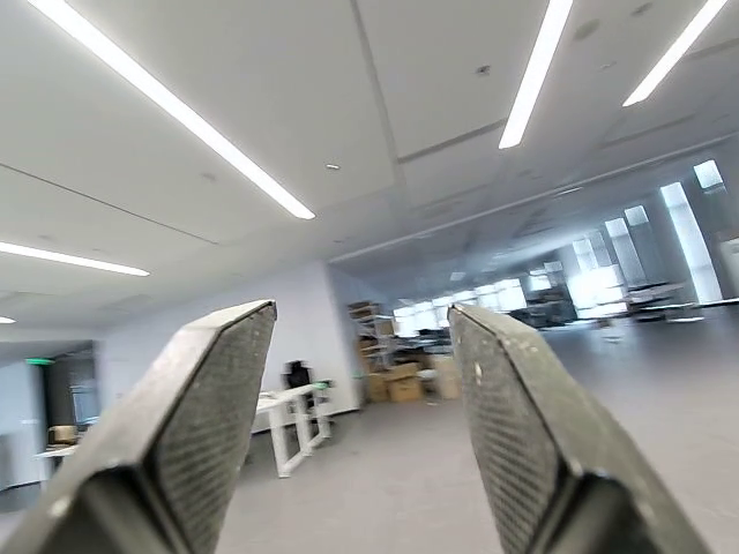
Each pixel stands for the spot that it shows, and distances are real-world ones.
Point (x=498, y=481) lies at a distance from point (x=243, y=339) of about 2.4 inches.
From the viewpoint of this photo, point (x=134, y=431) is 2.1 inches away.
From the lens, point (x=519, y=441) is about 2.4 inches away.
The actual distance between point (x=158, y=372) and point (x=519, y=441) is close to 2.5 inches.
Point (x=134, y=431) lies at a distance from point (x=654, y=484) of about 2.9 inches.
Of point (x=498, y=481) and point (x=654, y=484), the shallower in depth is point (x=654, y=484).
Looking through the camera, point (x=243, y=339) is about 3.1 inches away.
